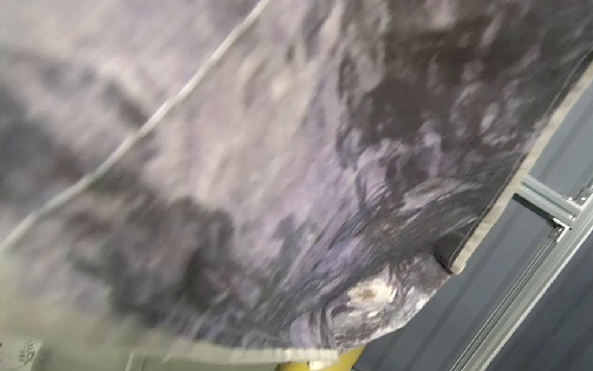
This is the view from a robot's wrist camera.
Between the spot at (545, 167) and the spot at (335, 47), the greater distance from the camera belongs to the spot at (545, 167).
Looking through the camera, the spot at (416, 303) is about twenty-four centimetres away.
The scene depth at the spot at (285, 154) is ten centimetres.
Along the camera's viewing axis, the spot at (530, 224) is fifty-eight centimetres out.
From the spot at (530, 224) to the spot at (335, 47) it is sixty-three centimetres.
